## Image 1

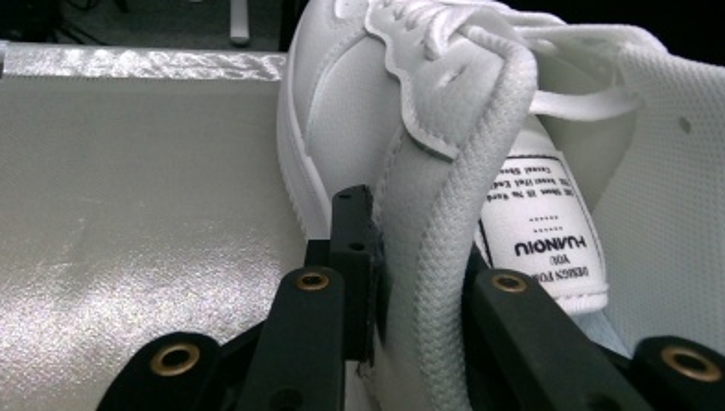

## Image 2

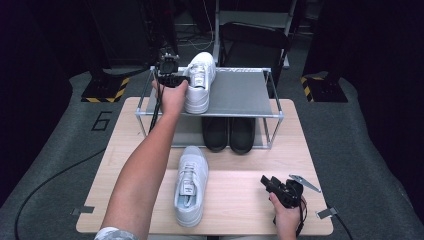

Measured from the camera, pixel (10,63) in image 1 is 185 mm away.
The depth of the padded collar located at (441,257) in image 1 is 70 mm.
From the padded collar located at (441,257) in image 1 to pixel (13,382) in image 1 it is 136 mm.
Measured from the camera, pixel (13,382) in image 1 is 118 mm away.
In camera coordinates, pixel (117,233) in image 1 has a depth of 152 mm.
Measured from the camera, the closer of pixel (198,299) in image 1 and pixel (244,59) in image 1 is pixel (198,299) in image 1.
